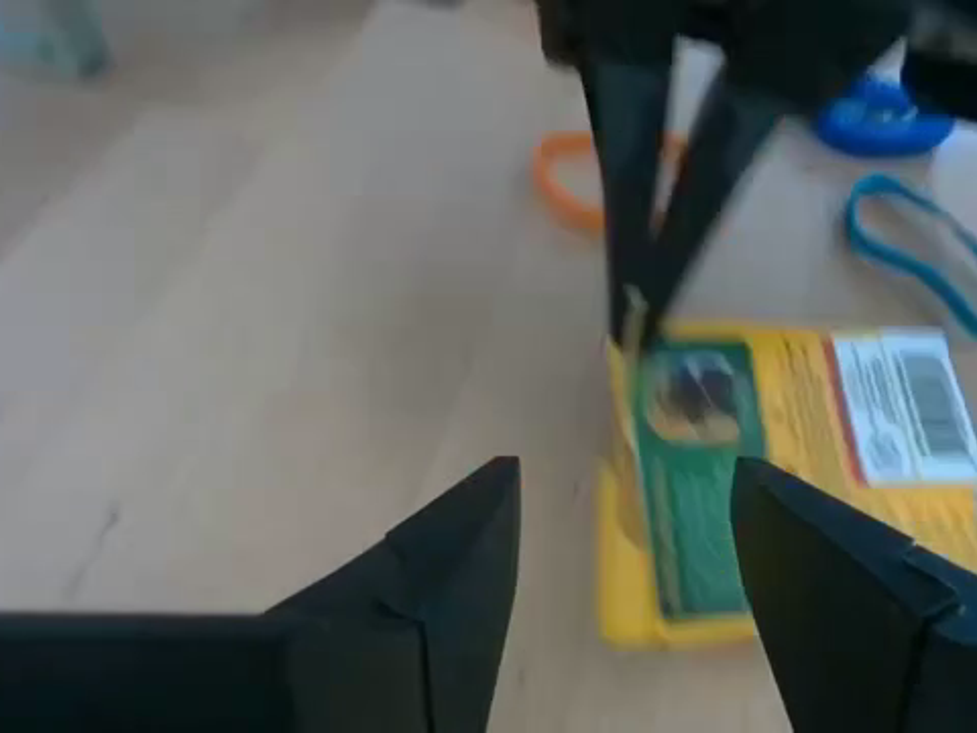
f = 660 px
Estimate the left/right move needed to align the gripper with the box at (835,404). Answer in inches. Right by 2.2 in
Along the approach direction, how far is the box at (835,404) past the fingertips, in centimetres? Approx. 5.0 cm
